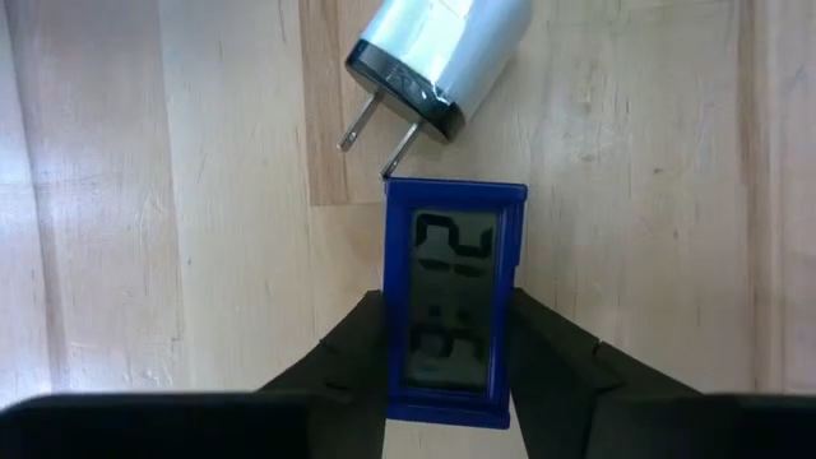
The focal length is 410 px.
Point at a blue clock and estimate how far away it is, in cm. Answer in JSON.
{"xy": [454, 221], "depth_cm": 9.4}
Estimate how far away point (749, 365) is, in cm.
10.4
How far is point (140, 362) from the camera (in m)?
0.13
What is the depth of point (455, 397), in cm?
9.6
